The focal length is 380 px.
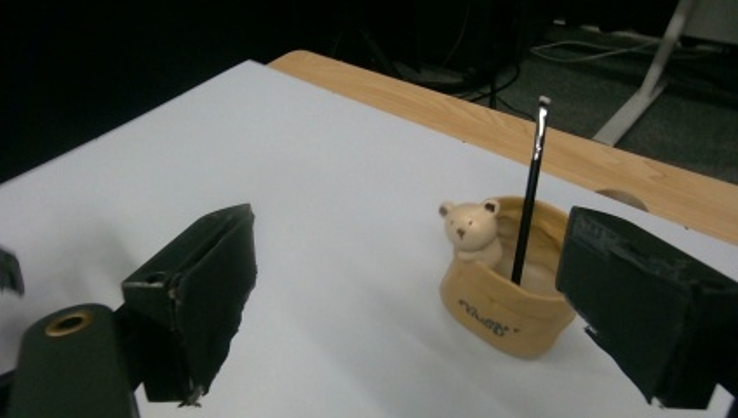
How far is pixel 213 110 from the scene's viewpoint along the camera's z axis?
507 mm

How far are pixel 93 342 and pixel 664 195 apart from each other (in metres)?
0.424

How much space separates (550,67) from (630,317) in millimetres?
1917

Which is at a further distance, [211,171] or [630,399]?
[211,171]

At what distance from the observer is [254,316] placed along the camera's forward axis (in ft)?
0.939

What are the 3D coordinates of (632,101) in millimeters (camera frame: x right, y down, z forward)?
(979, -399, 1383)

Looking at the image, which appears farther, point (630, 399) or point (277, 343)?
point (277, 343)

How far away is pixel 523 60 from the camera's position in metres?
1.713

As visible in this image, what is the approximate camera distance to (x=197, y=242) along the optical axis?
7.5 centimetres

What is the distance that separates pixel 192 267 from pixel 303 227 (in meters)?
0.277

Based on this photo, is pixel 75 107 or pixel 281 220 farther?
pixel 75 107

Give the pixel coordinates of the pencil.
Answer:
(530, 188)

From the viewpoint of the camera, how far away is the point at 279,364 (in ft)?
0.849

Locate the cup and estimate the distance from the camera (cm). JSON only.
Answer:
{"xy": [507, 283], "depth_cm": 19.5}

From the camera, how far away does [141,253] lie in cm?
34.4

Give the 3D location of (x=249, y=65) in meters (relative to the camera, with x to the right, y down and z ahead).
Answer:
(-0.184, -0.227, 0.590)

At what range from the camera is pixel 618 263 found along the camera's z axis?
7.5 cm

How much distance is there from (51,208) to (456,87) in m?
1.480

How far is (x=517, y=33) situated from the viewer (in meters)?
1.565
